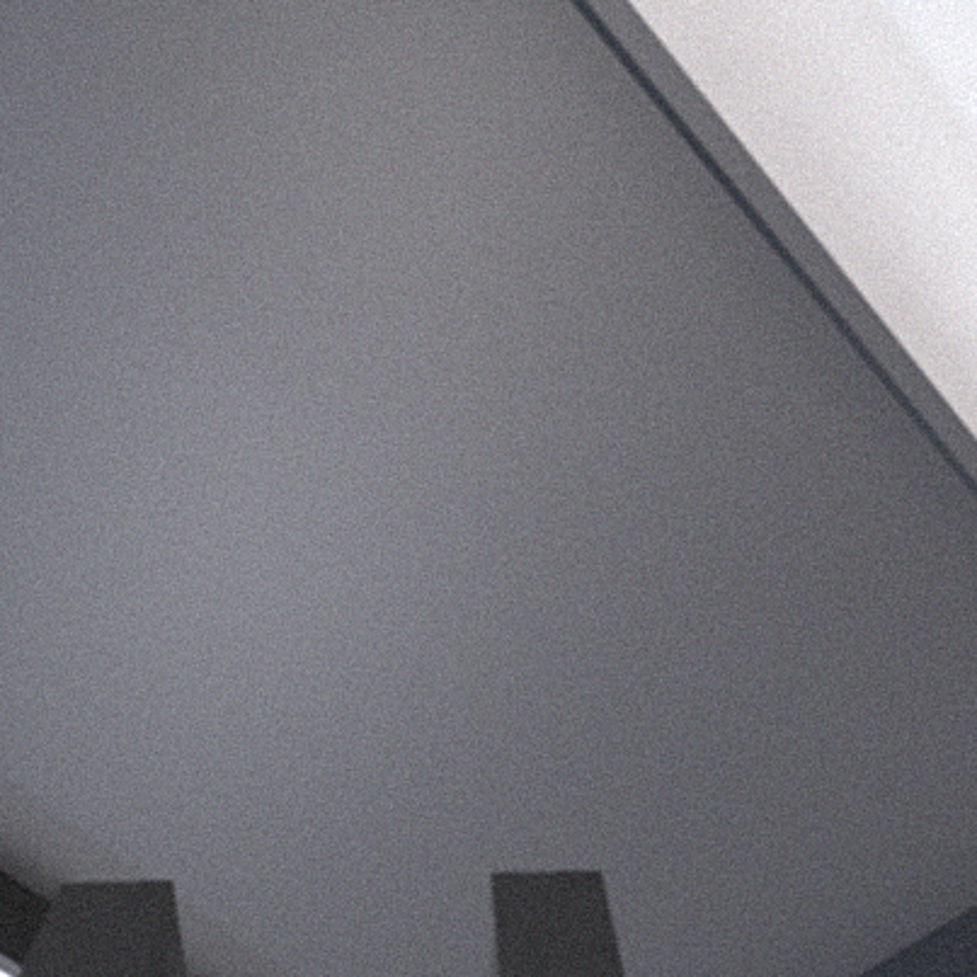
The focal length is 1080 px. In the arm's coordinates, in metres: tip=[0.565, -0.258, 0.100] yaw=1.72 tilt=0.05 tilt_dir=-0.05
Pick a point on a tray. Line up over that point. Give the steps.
Tray: at (362, 532)
Going straight down, the gripper lands at: (383, 521)
Offset right in the image ≈ -0.004 m
Offset up in the image ≈ -0.002 m
Image right, in the arm's axes = (cos(yaw), sin(yaw)) = (cos(1.72), sin(1.72)) = (-0.149, 0.989)
Image up, in the arm's axes = (-sin(yaw), cos(yaw)) = (-0.989, -0.149)
Move = offset right * image right + offset up * image up = -0.004 * (-0.149, 0.989) + (-0.002) * (-0.989, -0.149) = (0.003, -0.004) m
Goal = tip + move = (0.565, -0.258) + (0.003, -0.004) = (0.568, -0.262) m
Distance to move = sqrt(0.003^2 + (-0.004)^2) = 0.005 m
Lined up before the move (within 0.02 m)? 0.005 < 0.02, so yes
